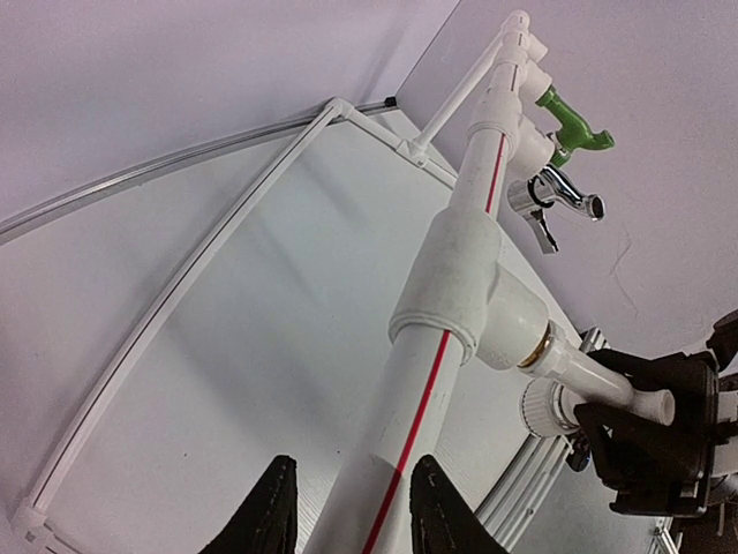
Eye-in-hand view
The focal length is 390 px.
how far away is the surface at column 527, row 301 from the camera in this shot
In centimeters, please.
roughly 15.3 cm
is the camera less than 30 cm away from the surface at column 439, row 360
yes
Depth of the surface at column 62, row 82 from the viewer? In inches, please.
roughly 13.4 in
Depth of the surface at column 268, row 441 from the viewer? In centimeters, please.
roughly 44.5 cm
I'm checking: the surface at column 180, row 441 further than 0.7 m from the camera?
no
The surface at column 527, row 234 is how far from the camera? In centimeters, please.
roughly 84.2 cm
